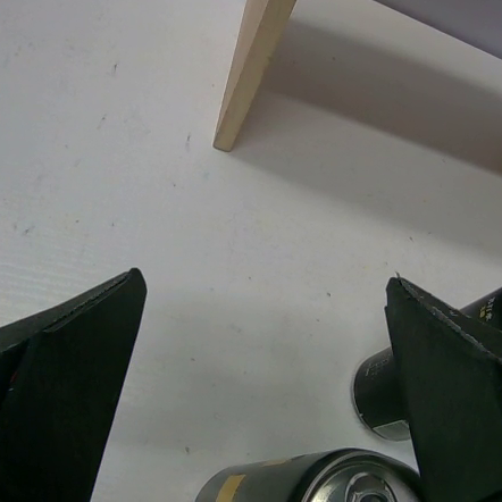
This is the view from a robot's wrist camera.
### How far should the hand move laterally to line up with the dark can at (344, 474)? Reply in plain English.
Maybe 2.6 centimeters to the right.

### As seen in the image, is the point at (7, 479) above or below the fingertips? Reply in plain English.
In the image, the point at (7, 479) is below the fingertips.

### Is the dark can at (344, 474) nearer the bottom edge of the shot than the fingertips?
Yes.

